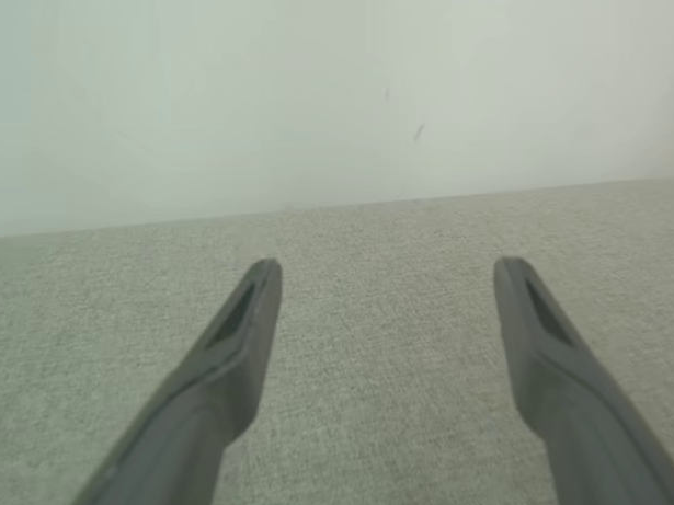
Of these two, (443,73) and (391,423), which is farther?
(443,73)

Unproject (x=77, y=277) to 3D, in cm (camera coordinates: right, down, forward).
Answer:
(-11.5, 1.1, 24.4)

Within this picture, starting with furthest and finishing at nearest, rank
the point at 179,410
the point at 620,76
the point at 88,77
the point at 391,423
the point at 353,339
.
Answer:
the point at 620,76
the point at 88,77
the point at 353,339
the point at 391,423
the point at 179,410

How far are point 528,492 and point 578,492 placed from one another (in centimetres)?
8.3

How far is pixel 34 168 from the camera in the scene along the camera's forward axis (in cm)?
43.8

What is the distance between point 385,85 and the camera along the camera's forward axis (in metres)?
0.478

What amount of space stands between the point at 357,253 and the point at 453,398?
11.2 cm

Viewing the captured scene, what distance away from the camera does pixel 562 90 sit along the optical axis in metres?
0.521

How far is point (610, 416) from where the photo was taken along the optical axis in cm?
7.0

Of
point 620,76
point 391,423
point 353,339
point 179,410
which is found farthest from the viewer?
point 620,76

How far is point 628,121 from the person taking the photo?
21.75 inches

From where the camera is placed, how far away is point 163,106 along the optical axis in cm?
44.2

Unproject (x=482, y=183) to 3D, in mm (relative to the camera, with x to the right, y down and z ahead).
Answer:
(152, -72, 544)

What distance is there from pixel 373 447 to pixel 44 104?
1.288 feet

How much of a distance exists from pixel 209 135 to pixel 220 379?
40.9cm

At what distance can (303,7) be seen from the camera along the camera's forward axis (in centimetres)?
43.3

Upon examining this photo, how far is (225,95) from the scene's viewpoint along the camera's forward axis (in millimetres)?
449

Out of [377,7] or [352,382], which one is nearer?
[352,382]

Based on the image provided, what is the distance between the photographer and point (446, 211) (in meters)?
0.323

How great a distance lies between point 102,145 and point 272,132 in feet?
0.451

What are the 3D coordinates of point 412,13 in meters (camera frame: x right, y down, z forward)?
(0.066, -0.207, 0.455)

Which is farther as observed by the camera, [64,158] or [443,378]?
[64,158]

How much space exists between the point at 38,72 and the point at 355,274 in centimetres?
31.7
